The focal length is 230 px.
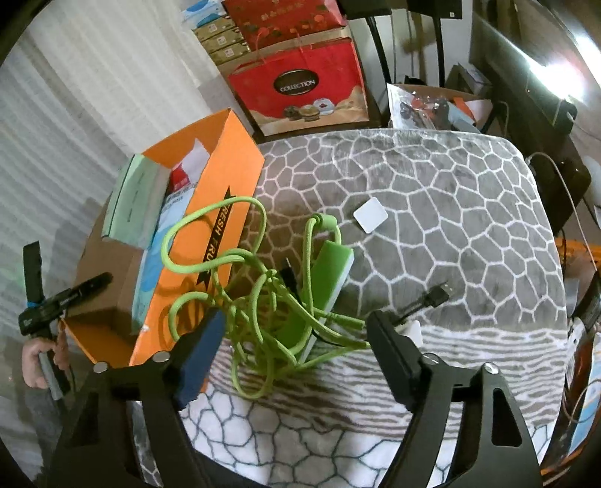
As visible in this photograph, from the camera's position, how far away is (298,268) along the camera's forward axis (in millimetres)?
208

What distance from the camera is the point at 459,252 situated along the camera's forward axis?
161 millimetres

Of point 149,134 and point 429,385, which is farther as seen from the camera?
point 149,134

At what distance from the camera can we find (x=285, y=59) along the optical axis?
0.41 m

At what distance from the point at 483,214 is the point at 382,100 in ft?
3.15

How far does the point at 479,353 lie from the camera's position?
0.388ft

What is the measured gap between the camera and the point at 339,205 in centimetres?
22.5

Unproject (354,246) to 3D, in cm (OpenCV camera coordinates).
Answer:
(5.2, -0.2, 20.0)

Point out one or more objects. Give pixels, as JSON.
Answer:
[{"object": "green cable", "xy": [255, 285]}]

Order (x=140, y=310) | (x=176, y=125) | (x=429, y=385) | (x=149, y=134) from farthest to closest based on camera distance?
(x=176, y=125)
(x=149, y=134)
(x=140, y=310)
(x=429, y=385)

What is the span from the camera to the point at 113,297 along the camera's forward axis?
0.28 m

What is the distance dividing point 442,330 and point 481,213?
0.394 feet

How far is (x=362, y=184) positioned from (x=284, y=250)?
0.10m

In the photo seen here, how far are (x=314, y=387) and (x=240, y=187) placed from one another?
205 mm

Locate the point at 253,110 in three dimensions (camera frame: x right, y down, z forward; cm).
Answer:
(-11.8, -39.2, 56.2)

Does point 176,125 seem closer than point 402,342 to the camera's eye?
No

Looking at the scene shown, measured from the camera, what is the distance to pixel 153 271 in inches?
10.09

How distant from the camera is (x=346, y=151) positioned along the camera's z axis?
255 mm
